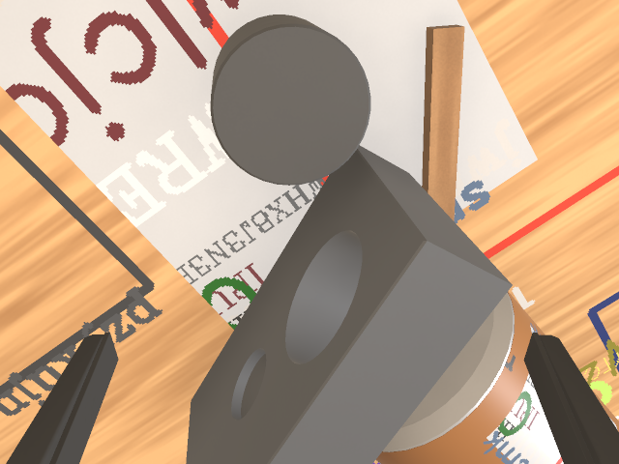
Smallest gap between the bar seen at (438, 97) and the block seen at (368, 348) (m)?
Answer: about 0.005 m
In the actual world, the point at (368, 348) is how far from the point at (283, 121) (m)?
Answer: about 0.065 m
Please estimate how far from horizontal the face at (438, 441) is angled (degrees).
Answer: about 11 deg
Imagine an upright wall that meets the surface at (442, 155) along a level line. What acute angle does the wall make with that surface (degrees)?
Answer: about 90 deg
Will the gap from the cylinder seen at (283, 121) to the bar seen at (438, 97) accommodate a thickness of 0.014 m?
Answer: yes
